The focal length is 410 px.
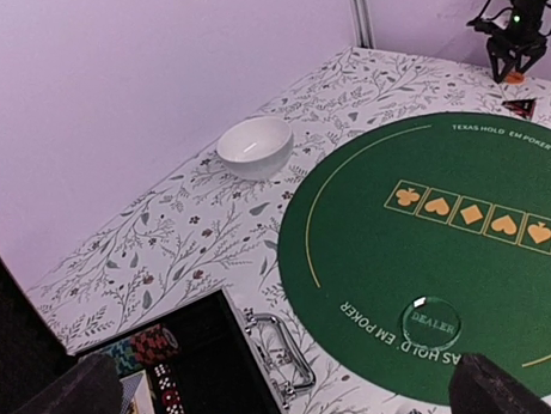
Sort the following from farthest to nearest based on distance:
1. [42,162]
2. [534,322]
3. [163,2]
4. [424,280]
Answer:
[163,2] > [42,162] > [424,280] > [534,322]

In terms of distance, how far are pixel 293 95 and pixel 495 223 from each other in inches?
19.59

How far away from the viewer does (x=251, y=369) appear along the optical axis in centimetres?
36.2

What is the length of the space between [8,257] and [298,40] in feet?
2.275

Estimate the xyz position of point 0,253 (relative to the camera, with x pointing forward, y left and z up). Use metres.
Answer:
(0.520, 0.415, -0.077)

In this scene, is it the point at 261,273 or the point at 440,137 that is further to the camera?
the point at 440,137

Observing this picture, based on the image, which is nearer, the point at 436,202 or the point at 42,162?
the point at 436,202

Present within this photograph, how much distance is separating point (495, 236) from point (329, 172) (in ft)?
0.851

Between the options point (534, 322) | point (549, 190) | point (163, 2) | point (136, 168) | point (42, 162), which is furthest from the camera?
point (136, 168)

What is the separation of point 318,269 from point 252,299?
8.4cm

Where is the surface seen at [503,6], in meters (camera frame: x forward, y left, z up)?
(0.653, -0.456, 0.391)

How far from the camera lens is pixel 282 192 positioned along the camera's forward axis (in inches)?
23.43

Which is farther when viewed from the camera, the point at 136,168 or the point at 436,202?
the point at 136,168

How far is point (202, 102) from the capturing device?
2.309ft

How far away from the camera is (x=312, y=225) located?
52.7 cm

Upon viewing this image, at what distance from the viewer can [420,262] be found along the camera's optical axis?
438 mm

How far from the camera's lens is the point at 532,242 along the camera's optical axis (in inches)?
16.07

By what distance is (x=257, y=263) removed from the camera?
506 mm

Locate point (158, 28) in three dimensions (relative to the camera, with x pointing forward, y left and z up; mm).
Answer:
(589, 189, 282)

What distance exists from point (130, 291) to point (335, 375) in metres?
0.295

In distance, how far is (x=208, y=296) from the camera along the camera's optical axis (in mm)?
441

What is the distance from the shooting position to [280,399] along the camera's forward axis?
0.366m

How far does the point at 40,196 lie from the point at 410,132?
1.919 ft
